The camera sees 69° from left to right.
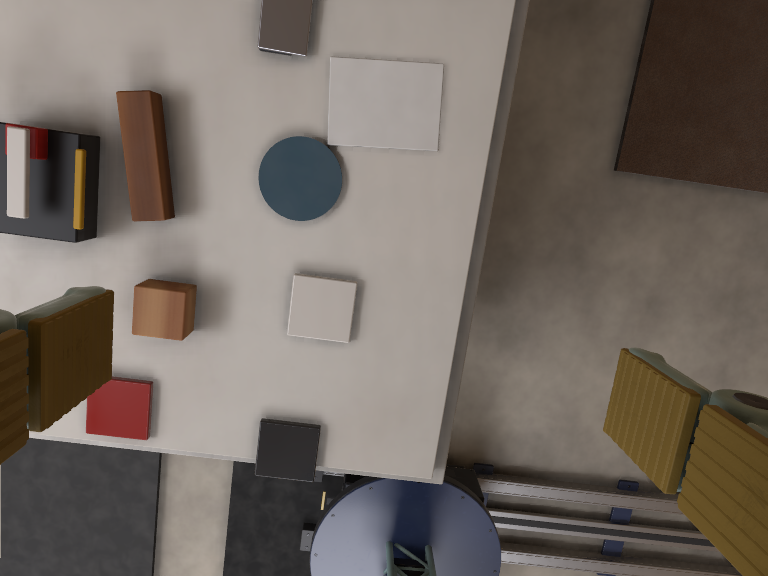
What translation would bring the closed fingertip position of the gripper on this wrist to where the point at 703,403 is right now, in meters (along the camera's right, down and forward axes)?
(0.098, 0.007, -0.037)

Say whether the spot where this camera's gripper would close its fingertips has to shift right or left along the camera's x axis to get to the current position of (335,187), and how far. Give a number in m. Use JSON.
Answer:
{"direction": "left", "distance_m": 0.047}

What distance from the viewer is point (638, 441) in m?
0.181

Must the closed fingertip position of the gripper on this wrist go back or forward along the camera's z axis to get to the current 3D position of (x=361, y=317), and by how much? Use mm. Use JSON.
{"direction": "forward", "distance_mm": 447}

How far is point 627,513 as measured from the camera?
1698 millimetres

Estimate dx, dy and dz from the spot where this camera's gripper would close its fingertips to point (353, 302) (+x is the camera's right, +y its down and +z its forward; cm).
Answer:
(-2.9, -1.0, 43.3)

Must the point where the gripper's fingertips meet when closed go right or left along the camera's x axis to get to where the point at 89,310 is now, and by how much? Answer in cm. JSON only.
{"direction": "left", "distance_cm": 8.6}

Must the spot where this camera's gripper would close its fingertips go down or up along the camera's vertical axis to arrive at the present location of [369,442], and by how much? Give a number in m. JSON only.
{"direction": "down", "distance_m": 0.161}

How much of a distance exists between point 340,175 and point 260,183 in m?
0.087

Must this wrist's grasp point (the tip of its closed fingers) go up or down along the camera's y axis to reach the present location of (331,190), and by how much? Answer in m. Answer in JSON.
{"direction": "up", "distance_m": 0.132}

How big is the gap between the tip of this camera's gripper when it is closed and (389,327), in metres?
0.451

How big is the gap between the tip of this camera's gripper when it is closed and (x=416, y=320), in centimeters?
45.2

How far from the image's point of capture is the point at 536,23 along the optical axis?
1414 mm

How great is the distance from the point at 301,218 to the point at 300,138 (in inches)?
3.34

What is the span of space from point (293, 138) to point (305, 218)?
0.280 ft

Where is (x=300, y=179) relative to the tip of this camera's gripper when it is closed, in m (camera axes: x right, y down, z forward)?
(-0.085, -0.143, 0.406)

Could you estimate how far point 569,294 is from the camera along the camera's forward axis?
1.563 meters

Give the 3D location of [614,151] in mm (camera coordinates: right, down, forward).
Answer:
(612, -362, 1486)

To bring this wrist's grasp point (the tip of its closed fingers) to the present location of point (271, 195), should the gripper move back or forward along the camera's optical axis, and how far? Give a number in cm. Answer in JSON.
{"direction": "forward", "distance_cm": 40.9}

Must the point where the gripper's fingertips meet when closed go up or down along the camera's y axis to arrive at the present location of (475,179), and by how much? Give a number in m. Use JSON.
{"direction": "up", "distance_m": 0.146}
